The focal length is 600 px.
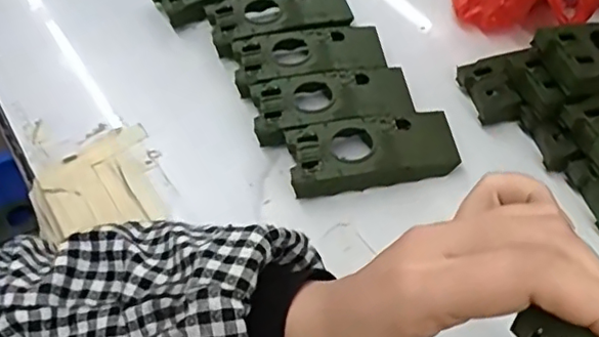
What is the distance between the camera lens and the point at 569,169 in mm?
347

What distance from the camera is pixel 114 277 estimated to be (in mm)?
288

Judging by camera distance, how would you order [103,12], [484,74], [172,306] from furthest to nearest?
[103,12]
[484,74]
[172,306]

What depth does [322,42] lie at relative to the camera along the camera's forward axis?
445 millimetres

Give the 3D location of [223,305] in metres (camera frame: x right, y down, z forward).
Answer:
(-0.028, 0.052, 0.232)

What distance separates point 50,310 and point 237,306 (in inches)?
3.80

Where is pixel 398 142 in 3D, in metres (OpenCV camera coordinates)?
(0.063, -0.016, 0.380)

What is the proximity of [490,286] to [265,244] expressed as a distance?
109mm

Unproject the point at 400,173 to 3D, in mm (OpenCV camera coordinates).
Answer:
(62, 3, 365)

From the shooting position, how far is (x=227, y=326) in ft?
0.753

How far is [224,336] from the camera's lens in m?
0.230

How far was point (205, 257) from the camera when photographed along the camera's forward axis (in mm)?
250

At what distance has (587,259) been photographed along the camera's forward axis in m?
0.181

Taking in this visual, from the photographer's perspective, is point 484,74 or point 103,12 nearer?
point 484,74

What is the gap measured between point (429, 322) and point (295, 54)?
29.0 centimetres

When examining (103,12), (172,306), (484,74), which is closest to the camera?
(172,306)

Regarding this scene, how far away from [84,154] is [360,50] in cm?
20.1

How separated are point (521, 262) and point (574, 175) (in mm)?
197

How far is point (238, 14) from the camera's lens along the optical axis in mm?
469

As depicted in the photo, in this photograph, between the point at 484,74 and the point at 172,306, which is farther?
the point at 484,74

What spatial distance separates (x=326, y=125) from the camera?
1.281 feet

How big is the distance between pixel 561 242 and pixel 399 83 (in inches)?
9.70
